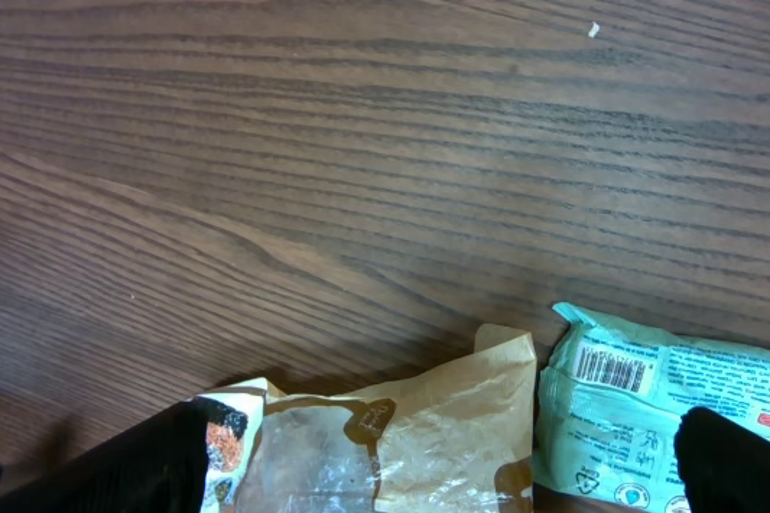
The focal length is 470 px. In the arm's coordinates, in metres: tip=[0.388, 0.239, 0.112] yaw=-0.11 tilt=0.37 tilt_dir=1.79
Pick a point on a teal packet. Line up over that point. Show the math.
Teal packet: at (629, 374)
Where the gripper would land: (487, 314)
Gap right in the image ≈ 0.056 m
Gap up in the image ≈ -0.017 m
Image right, in the arm's axes = (cos(yaw), sin(yaw)) = (cos(-0.11), sin(-0.11)) = (0.994, -0.110)
Image up, in the arm's axes = (-sin(yaw), cos(yaw)) = (0.110, 0.994)
Move = gap right × image right + gap up × image up = 0.056 × (0.994, -0.110) + (-0.017) × (0.110, 0.994) = (0.054, -0.023) m
Target = tip + move = (0.388, 0.239) + (0.054, -0.023) = (0.442, 0.216) m
Distance to move = √(0.054² + (-0.023)²) = 0.059 m
Lined up already (within 0.02 m)? 0.059 ≥ 0.02, so no
